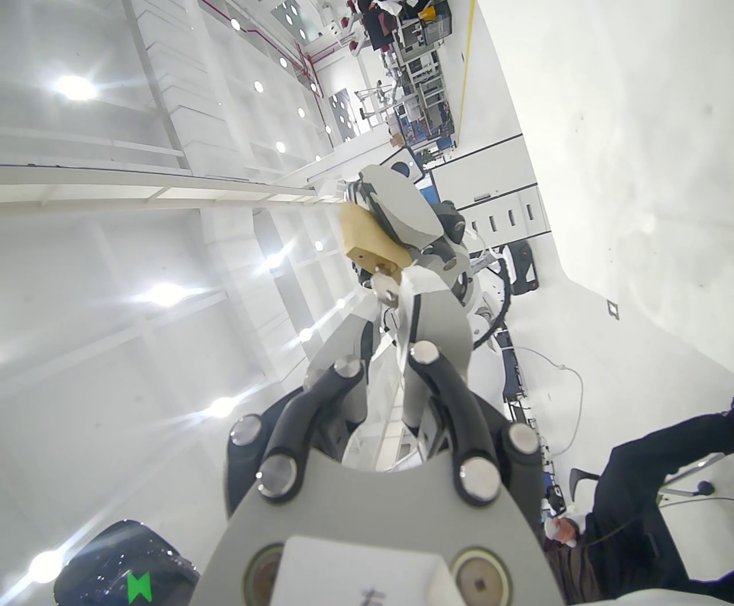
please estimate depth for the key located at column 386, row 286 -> ~0.5 feet
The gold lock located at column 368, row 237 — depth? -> ~0.6 feet
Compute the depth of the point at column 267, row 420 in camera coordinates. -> ~0.3 feet
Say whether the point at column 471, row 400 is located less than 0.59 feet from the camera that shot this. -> Yes
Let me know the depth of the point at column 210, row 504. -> ~9.9 feet
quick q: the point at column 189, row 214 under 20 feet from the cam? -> Yes
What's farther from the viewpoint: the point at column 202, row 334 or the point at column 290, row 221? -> The point at column 290, row 221
